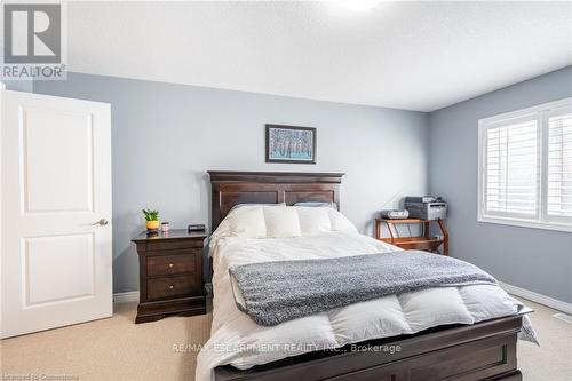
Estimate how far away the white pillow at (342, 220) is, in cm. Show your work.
Endpoints: (329, 208), (356, 233)
Actual size: about 41.8 cm
Apparent size = sqrt((356 - 329)^2 + (233 - 208)^2) = 37 px
Focal length: about 270 px
Depth = focal length * actual size / apparent size = 270 * 41.8 / 37 = 305.0 cm
